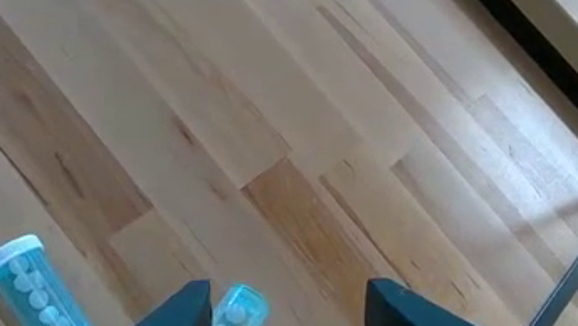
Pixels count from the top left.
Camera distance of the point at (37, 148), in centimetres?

About 26.0 centimetres

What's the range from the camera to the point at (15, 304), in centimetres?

About 21.7 centimetres

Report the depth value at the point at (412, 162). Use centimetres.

About 35.4 centimetres

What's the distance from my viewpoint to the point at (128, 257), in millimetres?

About 255 millimetres

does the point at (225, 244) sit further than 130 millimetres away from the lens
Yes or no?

Yes

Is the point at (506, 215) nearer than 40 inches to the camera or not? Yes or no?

Yes

